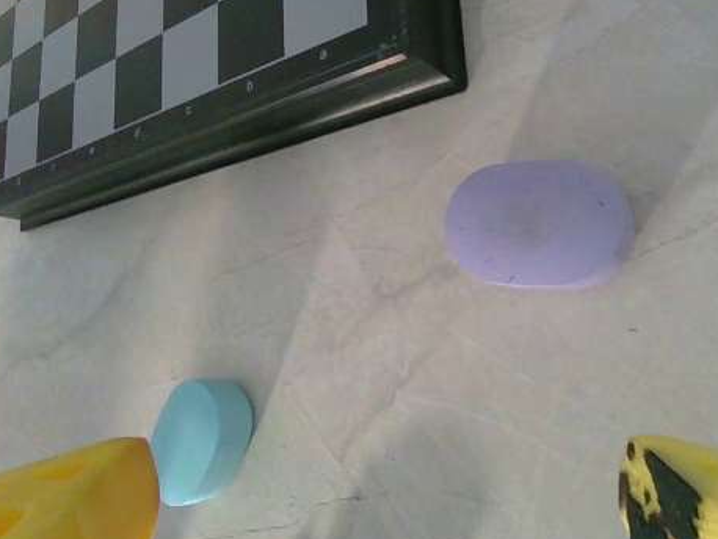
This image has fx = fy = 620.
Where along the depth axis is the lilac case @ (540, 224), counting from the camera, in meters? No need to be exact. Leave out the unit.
0.19
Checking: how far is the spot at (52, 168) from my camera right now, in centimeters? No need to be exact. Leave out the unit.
35
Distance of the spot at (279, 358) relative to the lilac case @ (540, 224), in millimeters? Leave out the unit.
144
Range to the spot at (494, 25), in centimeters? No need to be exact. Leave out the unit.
23
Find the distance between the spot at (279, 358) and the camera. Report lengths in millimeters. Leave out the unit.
284
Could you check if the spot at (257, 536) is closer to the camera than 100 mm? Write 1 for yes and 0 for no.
0
